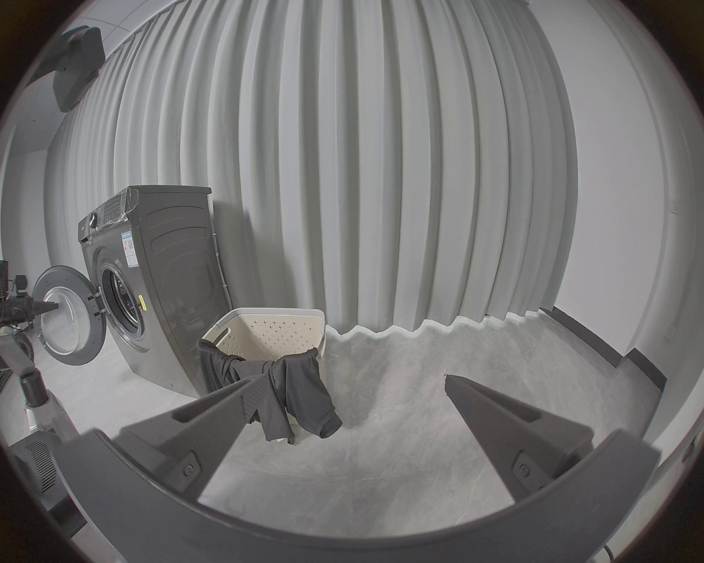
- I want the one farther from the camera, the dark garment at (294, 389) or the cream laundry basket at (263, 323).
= cream laundry basket
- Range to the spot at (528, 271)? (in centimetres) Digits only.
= 99.9
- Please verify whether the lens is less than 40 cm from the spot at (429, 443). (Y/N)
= N
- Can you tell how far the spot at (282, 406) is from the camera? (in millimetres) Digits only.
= 450
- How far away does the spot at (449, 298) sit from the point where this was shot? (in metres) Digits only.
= 1.044
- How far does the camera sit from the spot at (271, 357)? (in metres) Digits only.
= 0.759
